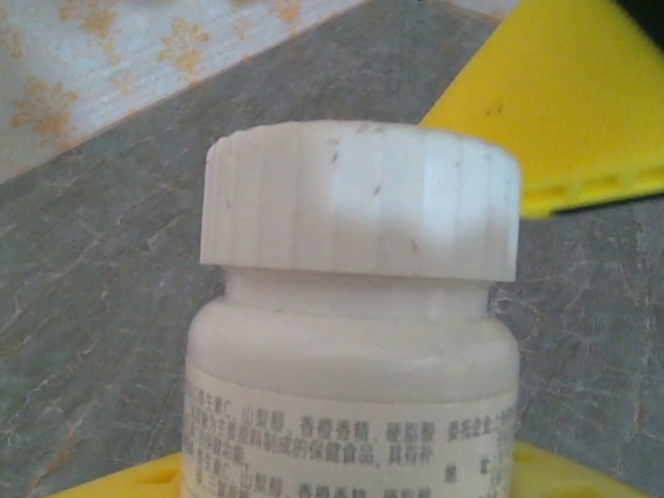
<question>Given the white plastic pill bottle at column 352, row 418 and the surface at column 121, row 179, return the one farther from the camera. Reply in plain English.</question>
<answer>Of the white plastic pill bottle at column 352, row 418 and the surface at column 121, row 179, the more distant from the viewpoint is the surface at column 121, row 179.</answer>
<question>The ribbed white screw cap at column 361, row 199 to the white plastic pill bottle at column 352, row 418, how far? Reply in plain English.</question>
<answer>Straight-line distance, the ribbed white screw cap at column 361, row 199 to the white plastic pill bottle at column 352, row 418: 2.5 centimeters.</answer>
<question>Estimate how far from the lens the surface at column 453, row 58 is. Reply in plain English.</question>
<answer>Relative to the camera, the surface at column 453, row 58 sits at a depth of 56.1 centimeters.</answer>
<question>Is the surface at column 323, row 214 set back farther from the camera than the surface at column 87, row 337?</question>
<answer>No</answer>
